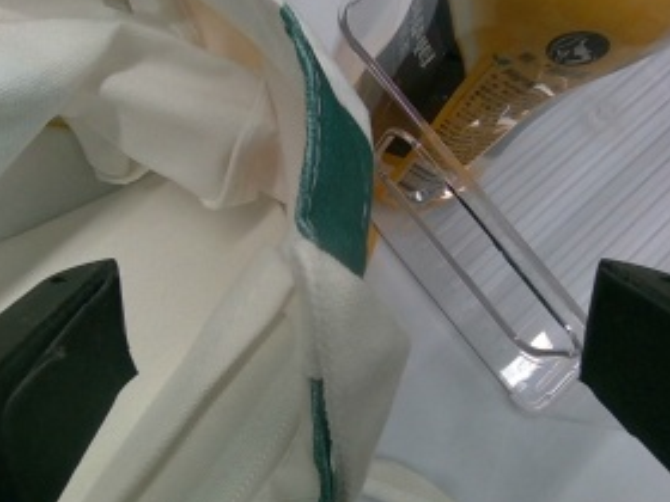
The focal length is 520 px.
[request] What depth would a depth sensor at the camera report for the point at (594, 65)? Use m. Leave out the unit.
[reply] 0.111
[request] Please give distance of the point at (460, 106) from the point at (89, 115). Use m. Leave out the unit.
[reply] 0.109
[request] distance from the point at (218, 414) to the point at (594, 65)? Use m. Leave out the unit.
[reply] 0.112
